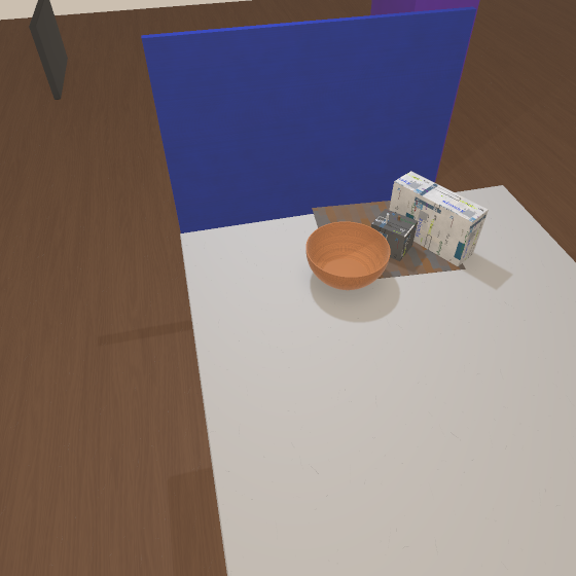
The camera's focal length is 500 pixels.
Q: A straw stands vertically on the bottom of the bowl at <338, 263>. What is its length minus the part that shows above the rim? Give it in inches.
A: 2.9
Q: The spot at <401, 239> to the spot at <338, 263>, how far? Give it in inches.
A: 5.8
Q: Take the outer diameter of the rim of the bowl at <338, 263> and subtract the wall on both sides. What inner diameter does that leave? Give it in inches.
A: 6.8
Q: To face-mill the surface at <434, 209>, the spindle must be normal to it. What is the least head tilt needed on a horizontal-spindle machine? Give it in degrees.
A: 1
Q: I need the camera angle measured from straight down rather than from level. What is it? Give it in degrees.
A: 44
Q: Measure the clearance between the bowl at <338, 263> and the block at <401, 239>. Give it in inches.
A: 0.7
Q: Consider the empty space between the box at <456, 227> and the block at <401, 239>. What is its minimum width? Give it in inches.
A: 0.6
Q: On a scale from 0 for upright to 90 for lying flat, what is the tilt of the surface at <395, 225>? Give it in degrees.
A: 89
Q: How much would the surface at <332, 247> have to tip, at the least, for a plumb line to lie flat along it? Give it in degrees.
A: 37
